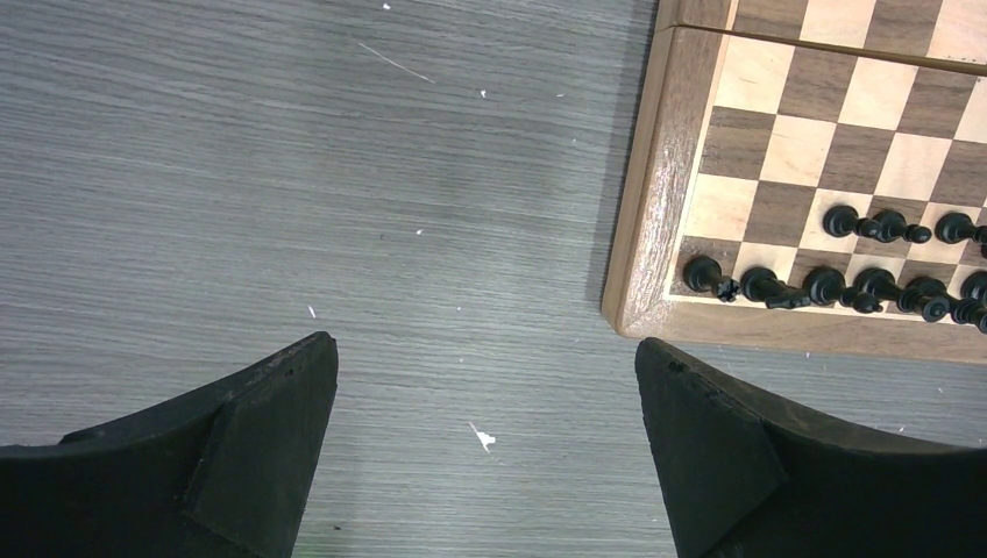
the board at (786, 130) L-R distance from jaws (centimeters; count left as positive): -13.6
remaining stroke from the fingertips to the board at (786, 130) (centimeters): 11.6
